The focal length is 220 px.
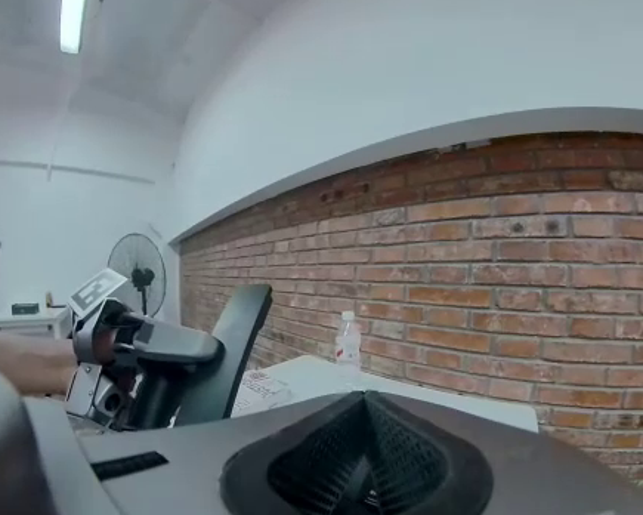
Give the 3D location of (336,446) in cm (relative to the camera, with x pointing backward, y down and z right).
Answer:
(-7.3, 7.7, 0.3)

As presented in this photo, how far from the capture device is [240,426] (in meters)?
0.070

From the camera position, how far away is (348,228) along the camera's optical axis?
0.789 meters

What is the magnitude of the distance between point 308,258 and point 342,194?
0.941ft

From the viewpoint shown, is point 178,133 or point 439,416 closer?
point 439,416

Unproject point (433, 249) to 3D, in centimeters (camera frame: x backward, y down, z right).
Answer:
(-56.7, -2.7, 30.7)

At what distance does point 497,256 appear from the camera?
0.446 meters

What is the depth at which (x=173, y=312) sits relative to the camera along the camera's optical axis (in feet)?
8.177

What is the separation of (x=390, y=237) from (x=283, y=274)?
55.4cm

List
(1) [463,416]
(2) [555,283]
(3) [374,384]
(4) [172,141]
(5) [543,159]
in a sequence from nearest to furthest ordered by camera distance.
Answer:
1. (1) [463,416]
2. (2) [555,283]
3. (5) [543,159]
4. (3) [374,384]
5. (4) [172,141]

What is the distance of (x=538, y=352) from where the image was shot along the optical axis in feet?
1.127

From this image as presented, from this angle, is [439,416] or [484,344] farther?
[484,344]

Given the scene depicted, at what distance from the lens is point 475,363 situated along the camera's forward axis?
448 millimetres

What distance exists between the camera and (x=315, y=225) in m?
0.907

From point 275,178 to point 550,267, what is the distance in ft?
3.055

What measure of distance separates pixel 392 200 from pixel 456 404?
2.021 ft

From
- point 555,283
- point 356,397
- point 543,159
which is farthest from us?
point 543,159

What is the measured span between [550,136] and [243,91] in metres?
1.622

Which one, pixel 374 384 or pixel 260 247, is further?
pixel 260 247

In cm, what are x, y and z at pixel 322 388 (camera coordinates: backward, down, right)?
(-58.8, 37.8, -0.6)

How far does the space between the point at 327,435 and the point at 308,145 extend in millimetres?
826

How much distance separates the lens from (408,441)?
0.061m

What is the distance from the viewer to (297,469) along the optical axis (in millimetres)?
56
